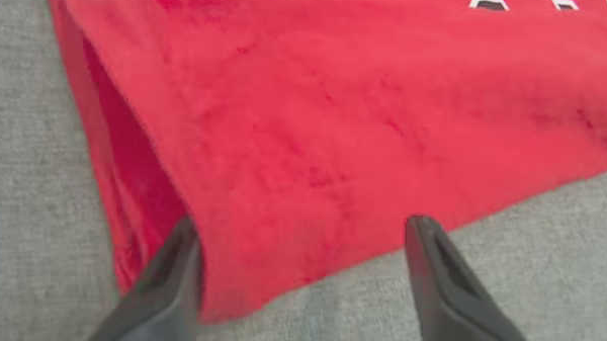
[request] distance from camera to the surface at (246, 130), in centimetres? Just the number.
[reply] 13.1
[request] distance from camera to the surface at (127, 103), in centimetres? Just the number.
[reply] 11.4
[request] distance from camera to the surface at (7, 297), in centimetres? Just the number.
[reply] 9.8
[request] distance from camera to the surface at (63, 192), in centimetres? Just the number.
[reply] 11.0
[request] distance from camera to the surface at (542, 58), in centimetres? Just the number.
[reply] 18.3
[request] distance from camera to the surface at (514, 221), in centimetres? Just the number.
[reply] 16.5
